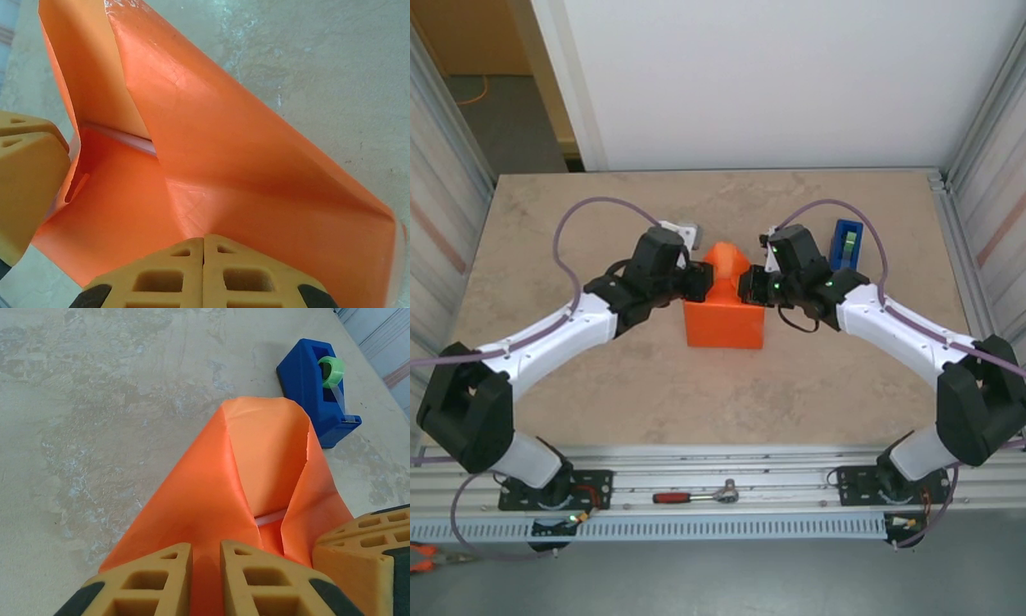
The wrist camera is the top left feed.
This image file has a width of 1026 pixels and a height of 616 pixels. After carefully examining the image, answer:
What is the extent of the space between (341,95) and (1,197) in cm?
21.7

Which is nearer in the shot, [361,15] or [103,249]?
[103,249]

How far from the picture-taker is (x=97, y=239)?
12.1 cm

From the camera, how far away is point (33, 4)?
0.539 metres

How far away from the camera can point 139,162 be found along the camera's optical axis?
11.6cm

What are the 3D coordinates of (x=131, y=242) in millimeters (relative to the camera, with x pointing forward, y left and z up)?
(114, 28, -33)

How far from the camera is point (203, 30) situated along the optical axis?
0.303 meters

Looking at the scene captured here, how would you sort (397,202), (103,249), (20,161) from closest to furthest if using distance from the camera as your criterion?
(20,161) < (103,249) < (397,202)

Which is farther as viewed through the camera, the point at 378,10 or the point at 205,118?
the point at 378,10

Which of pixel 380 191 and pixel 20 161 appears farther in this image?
pixel 380 191

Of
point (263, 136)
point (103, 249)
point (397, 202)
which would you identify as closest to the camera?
point (263, 136)

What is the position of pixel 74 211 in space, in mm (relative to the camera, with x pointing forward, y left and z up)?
(126, 54, -24)

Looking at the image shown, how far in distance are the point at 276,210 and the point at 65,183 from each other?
8.3cm

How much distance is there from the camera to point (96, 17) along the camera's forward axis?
83 mm

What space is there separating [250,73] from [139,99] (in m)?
0.204

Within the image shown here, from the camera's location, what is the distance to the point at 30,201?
0.318 feet

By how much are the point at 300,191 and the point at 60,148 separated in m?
0.085

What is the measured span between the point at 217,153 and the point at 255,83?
7.81 inches

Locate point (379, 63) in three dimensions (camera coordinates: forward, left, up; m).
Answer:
(0.209, -0.124, 0.064)

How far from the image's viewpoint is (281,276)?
2.70 inches

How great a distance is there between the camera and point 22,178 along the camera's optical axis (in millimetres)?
94

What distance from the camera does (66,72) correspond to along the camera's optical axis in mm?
99

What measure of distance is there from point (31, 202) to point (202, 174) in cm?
5.8
